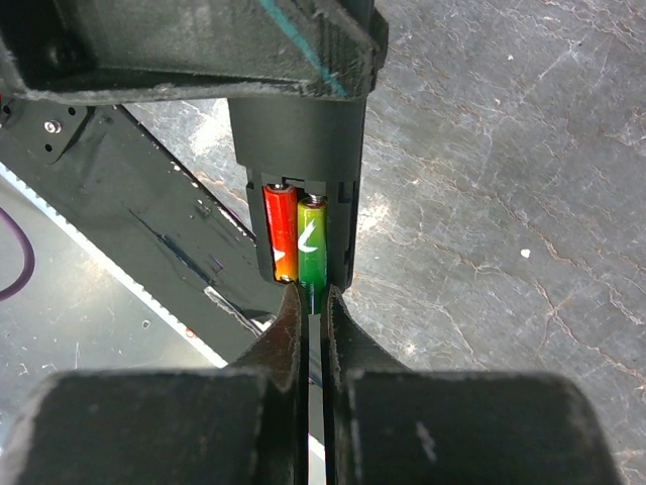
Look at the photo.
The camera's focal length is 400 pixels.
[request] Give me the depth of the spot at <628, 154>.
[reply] around 10.1 inches
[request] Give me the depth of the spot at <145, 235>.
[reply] around 13.3 inches
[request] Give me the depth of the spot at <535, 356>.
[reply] around 12.8 inches
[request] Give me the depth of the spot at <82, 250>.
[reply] around 14.0 inches
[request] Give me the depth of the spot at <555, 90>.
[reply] around 9.8 inches
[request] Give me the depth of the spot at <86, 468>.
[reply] around 1.2 inches
